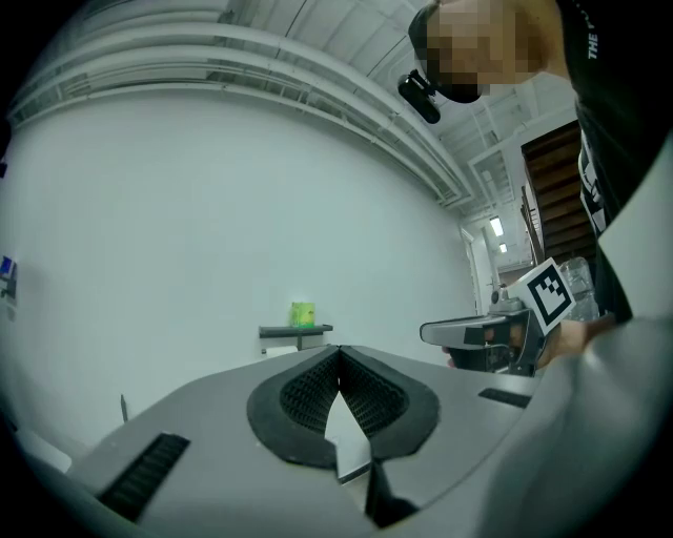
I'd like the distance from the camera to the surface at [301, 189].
approximately 825 mm
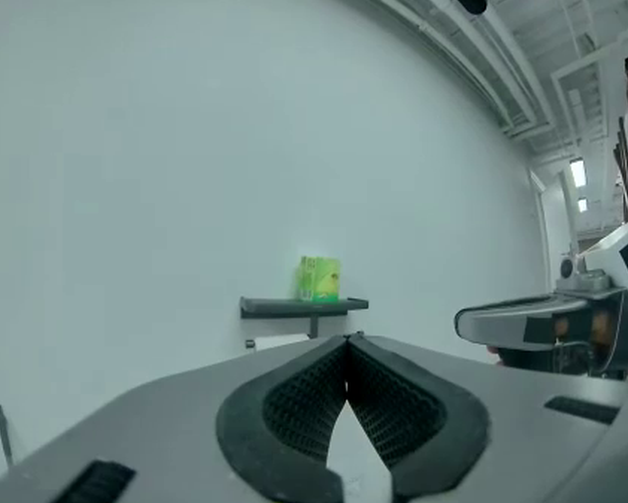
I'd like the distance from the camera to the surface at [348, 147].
approximately 668 mm
